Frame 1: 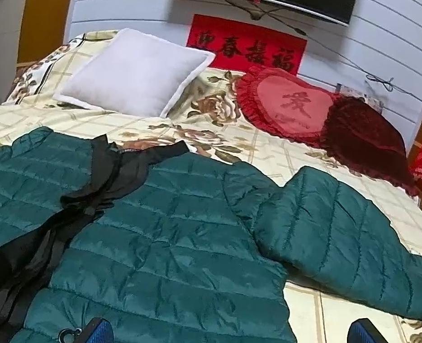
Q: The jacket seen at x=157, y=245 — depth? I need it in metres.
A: About 0.261 m.
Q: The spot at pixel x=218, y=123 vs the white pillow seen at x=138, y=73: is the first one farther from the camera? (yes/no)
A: Yes.
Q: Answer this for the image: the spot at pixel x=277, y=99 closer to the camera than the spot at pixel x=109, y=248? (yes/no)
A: No.
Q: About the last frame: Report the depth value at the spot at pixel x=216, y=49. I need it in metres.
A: About 1.159 m.
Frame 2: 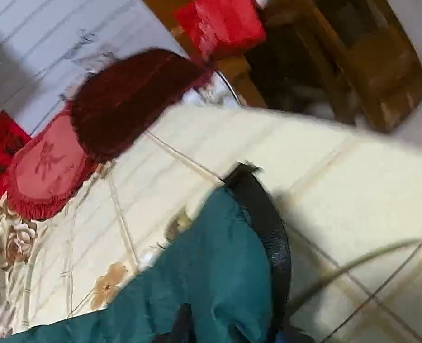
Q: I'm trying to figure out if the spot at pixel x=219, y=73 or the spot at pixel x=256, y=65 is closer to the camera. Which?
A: The spot at pixel x=219, y=73.
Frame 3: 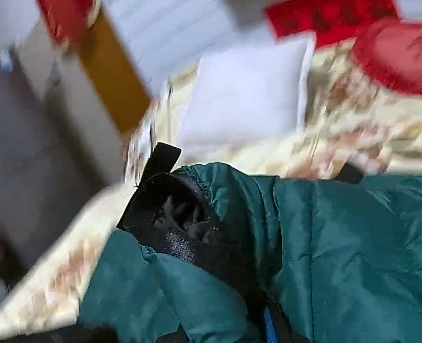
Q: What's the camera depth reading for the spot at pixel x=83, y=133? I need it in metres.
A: About 1.687 m.
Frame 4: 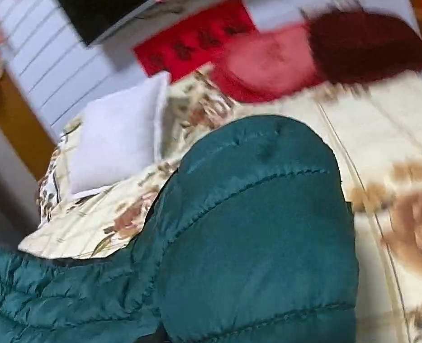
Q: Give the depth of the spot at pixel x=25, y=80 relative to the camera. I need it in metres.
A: About 1.218 m.
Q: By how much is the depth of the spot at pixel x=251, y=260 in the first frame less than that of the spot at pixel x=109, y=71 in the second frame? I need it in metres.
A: 0.674 m.
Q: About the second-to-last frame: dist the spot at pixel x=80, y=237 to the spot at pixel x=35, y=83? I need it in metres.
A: About 1.589 m.
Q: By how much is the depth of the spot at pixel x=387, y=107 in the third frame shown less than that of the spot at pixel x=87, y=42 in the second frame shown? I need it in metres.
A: 0.248 m.
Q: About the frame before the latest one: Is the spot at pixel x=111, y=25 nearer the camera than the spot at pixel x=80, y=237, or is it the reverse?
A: The spot at pixel x=80, y=237.
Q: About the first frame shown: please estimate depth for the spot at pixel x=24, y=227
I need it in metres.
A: About 0.237 m.
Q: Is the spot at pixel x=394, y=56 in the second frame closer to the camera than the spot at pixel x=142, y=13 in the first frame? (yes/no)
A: Yes.
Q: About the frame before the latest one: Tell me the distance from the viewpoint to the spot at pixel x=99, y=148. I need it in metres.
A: About 1.691 m.
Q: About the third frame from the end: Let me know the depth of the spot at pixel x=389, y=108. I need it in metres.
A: About 0.794 m.
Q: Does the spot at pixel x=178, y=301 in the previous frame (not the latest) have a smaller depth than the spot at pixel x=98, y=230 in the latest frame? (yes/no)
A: Yes.
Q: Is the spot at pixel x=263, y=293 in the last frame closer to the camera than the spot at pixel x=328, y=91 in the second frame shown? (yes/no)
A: Yes.
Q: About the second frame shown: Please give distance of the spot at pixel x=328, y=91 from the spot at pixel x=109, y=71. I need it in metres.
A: About 0.750 m.
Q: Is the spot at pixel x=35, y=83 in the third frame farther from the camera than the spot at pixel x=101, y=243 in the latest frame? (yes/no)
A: Yes.
